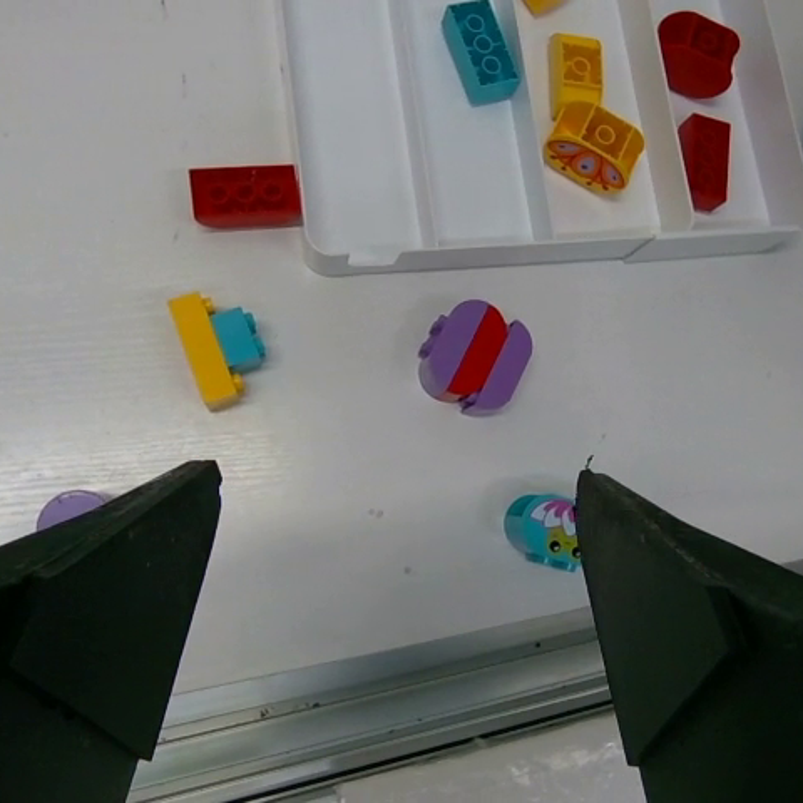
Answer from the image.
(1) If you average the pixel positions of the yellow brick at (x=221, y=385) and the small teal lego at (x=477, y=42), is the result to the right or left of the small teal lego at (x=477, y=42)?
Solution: left
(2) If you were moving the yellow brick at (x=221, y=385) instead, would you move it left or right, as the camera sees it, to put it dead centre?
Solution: right
